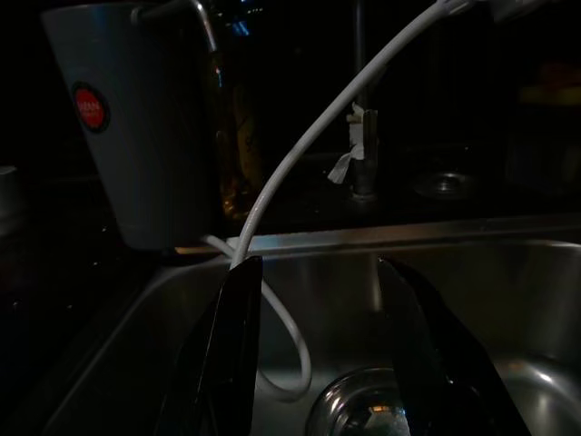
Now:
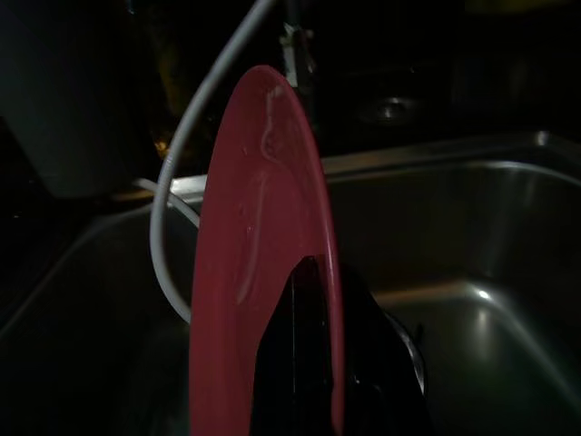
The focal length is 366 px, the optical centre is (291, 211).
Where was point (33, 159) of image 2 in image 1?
[117, 211]
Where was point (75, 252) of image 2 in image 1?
[144, 302]
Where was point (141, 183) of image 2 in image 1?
[208, 239]
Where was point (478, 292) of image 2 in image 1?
[538, 375]
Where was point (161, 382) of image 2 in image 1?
out of view
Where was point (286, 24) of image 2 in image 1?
[354, 105]
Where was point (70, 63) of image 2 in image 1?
[167, 131]
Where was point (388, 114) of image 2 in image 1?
[443, 188]
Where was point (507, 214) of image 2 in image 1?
[570, 295]
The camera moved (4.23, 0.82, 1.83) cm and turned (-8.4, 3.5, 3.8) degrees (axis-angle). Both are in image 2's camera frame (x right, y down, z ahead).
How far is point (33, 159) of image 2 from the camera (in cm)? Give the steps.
In image 1: (117, 211)
Lens distortion: small
Without the rotation = (117, 211) rotated by (8.4, -3.5, -3.8) degrees = (86, 169)
Parallax in x = 86 - 33 = 53 px
Pixels from centre = 86 - 291 = -205 px
Depth = (focal length * move right - pixels from centre * move ahead) / parallax = (366 * 4.23 - (-205) * 1.83) / 53 = (1548.18 - (-375.15)) / 53 = 1923.33 / 53 = 36.3 cm
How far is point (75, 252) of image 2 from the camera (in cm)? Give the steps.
In image 1: (144, 302)
Lens distortion: small
Without the rotation = (144, 302) rotated by (8.4, -3.5, -3.8) degrees = (126, 258)
Parallax in x = 126 - 75 = 51 px
Pixels from centre = 126 - 291 = -165 px
Depth = (focal length * move right - pixels from centre * move ahead) / parallax = (366 * 4.23 - (-165) * 1.83) / 51 = (1548.18 - (-301.95)) / 51 = 1850.13 / 51 = 36.3 cm
